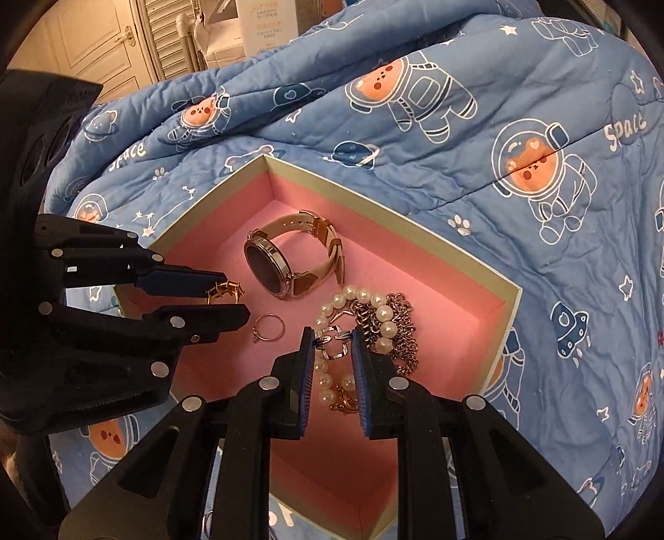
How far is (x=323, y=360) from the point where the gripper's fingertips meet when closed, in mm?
21

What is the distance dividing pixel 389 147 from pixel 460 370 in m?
0.191

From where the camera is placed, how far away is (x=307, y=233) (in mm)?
194

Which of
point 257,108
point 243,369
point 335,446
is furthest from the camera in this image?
point 257,108

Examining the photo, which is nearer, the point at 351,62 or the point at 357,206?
the point at 357,206

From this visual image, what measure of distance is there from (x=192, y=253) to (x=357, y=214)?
12.3 cm

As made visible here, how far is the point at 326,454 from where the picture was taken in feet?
0.378

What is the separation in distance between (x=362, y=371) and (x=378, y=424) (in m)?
0.024

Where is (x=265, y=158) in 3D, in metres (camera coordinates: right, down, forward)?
(-0.050, -0.083, 0.177)

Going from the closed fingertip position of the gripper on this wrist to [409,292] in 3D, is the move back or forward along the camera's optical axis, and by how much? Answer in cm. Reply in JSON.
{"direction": "forward", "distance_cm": 3.5}

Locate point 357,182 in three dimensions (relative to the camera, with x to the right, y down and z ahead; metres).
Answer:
(0.023, -0.075, 0.215)

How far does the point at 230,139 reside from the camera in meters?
0.255

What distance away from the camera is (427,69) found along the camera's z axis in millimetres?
142

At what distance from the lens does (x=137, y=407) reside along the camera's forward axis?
56 mm

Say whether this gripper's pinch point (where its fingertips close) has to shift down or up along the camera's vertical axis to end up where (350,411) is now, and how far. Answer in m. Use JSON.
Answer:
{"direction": "down", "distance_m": 0.044}

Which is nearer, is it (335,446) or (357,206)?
(335,446)

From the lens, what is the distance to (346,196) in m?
0.155

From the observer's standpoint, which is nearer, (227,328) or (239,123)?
(227,328)

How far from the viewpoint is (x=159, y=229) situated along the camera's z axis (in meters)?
0.193

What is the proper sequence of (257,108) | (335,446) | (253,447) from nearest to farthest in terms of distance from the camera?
(253,447), (335,446), (257,108)

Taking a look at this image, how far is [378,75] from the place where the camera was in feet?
0.556

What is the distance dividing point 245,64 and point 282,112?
3.71 inches

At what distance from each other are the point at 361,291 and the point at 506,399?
12.3cm

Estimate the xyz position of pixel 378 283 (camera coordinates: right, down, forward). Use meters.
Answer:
(0.032, 0.010, 0.169)

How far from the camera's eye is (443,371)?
0.137 metres

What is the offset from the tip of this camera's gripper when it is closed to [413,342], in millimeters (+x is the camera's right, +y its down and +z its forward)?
(48, 8, 15)

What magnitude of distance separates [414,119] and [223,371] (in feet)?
0.777
